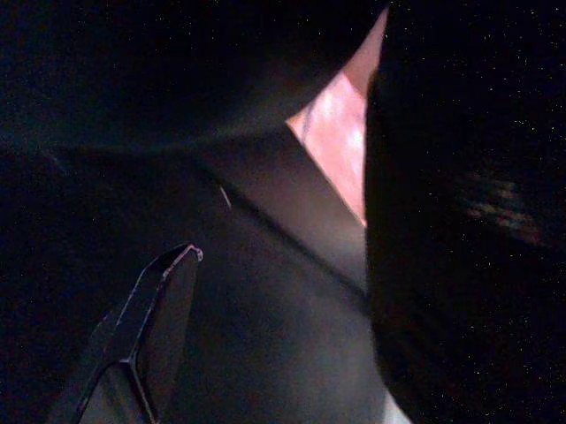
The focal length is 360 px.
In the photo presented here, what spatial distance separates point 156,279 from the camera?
8.6cm

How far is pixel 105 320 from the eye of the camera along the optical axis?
0.077 m

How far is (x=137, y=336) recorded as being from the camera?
0.239 feet

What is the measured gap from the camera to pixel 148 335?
7.5 centimetres

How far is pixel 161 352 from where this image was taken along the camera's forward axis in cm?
8.1

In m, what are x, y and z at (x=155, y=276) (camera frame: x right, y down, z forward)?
(-0.032, 0.015, 0.087)

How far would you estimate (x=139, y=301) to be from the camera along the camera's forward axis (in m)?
0.081

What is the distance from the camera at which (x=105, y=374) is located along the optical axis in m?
0.067

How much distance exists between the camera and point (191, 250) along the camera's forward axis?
108 millimetres

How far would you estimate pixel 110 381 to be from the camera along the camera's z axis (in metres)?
0.067
